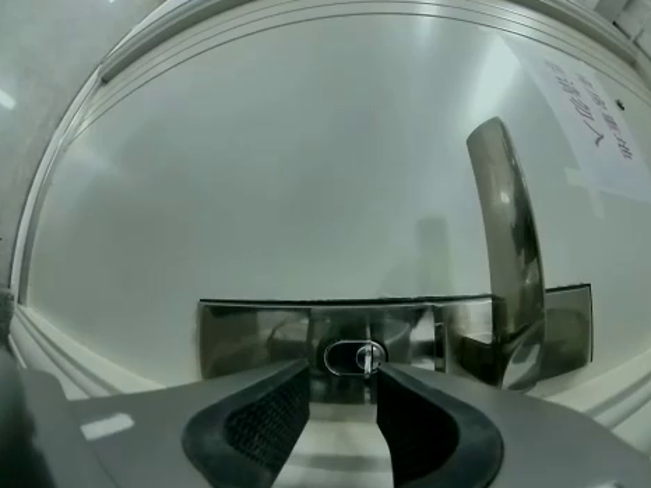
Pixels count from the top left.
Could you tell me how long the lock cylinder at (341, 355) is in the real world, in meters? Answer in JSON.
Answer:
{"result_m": 0.040}
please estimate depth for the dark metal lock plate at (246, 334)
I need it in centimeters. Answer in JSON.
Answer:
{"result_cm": 13.7}
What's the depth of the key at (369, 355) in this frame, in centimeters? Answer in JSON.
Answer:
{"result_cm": 12.6}
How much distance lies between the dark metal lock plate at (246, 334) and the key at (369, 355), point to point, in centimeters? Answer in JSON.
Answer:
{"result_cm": 8.6}
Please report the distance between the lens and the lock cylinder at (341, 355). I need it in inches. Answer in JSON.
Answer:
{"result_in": 5.0}
